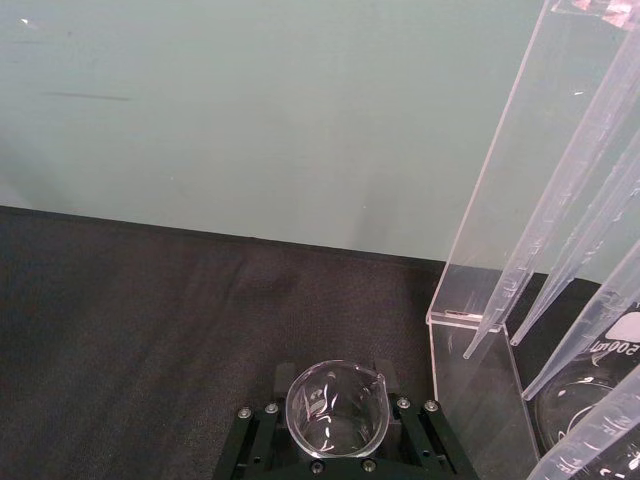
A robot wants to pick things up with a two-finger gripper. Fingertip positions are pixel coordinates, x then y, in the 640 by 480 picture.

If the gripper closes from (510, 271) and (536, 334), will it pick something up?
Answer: No

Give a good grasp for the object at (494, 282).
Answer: [[424, 302], [538, 275]]

